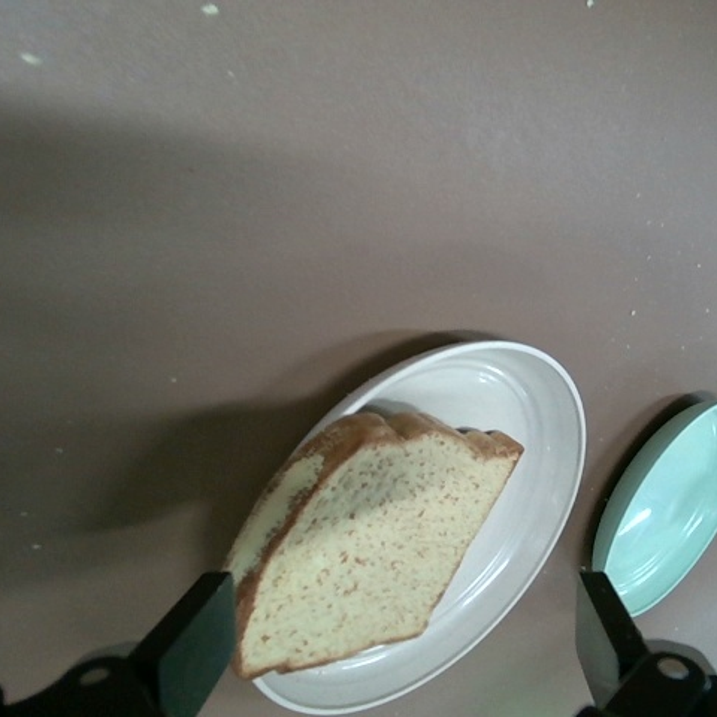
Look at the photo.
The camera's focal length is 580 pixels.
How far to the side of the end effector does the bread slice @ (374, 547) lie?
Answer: Roughly 1.8 cm left.
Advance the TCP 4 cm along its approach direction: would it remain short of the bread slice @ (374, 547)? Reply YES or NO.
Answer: YES.
